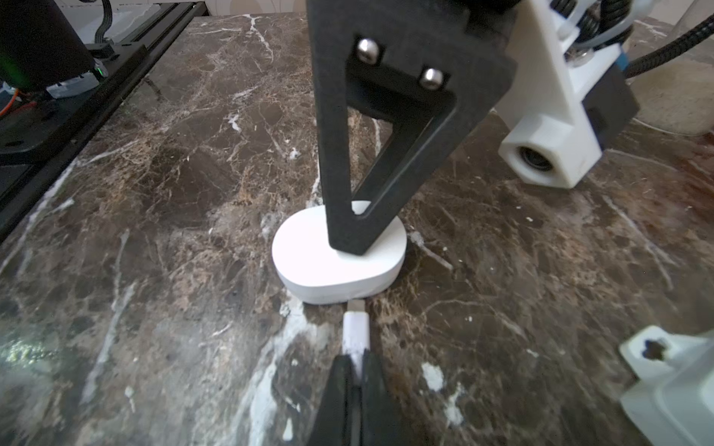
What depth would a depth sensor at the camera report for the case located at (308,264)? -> Approximately 4.0 inches.
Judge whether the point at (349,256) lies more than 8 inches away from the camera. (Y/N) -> N.
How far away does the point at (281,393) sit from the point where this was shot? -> Somewhere near 3.9 inches.
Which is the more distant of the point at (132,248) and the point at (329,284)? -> The point at (132,248) is further away.
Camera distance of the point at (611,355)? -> It's about 4.2 inches away.
